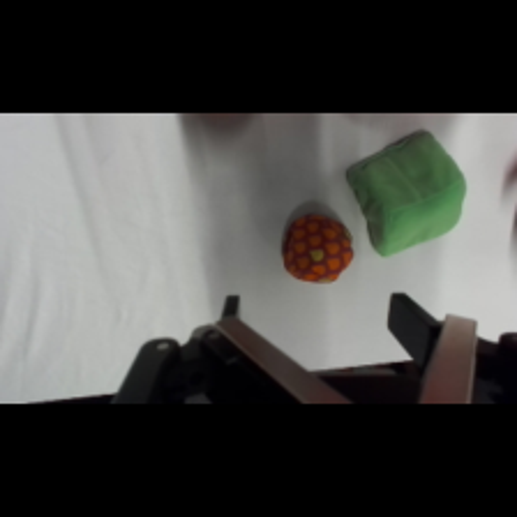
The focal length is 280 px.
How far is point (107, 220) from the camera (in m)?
0.285
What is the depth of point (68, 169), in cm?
26.9
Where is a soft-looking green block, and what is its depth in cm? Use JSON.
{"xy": [407, 192], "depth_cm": 24.7}
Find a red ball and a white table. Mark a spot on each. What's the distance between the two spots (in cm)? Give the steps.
Red ball: pixel (317, 248), depth ≈ 24.4 cm
White table: pixel (116, 231), depth ≈ 28.9 cm
Offset across the image ≈ 19.9 cm
Depth offset = 28.9 − 24.4 = 4.5 cm
Total distance = √(offset across the image² + depth offset²) = √(19.9² + 4.5²) = 20.4 cm
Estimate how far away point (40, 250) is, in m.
0.294
